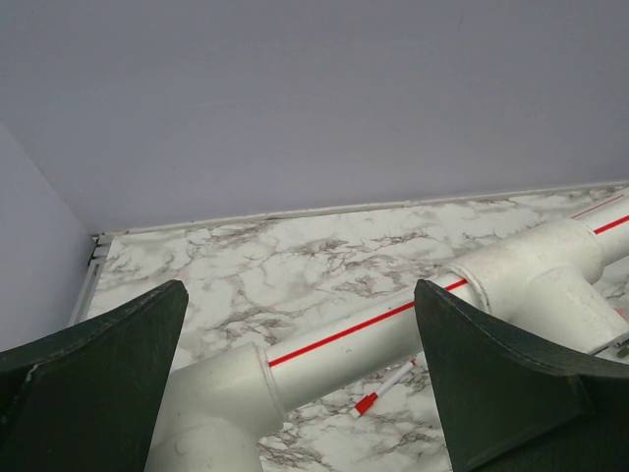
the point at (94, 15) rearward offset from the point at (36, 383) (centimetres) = 39
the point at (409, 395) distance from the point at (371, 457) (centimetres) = 9
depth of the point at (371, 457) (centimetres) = 46
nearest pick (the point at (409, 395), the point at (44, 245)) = point at (409, 395)
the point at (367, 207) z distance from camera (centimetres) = 73
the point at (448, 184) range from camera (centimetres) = 72
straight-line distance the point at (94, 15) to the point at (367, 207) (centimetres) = 50
